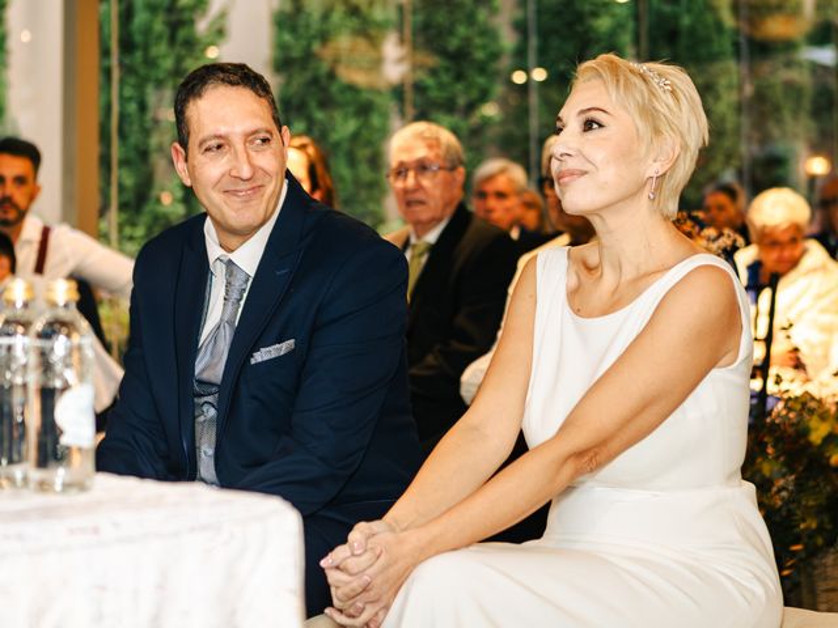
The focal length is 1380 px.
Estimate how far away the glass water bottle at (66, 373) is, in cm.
200.4
